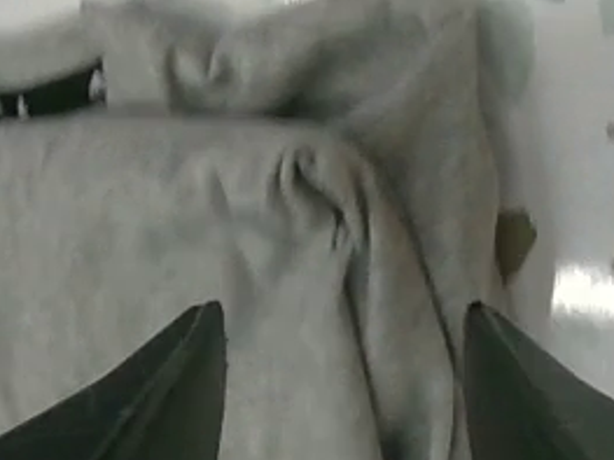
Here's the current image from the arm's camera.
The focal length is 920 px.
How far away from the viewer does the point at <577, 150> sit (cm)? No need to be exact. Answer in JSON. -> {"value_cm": 20}
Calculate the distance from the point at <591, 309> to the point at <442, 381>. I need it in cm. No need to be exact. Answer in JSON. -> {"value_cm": 4}
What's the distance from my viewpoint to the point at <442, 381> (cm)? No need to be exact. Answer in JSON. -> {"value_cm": 22}
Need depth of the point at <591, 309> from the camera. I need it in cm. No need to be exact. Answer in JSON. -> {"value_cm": 21}
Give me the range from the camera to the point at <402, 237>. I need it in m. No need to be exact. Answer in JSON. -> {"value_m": 0.21}
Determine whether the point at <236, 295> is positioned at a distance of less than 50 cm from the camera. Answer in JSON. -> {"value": true}
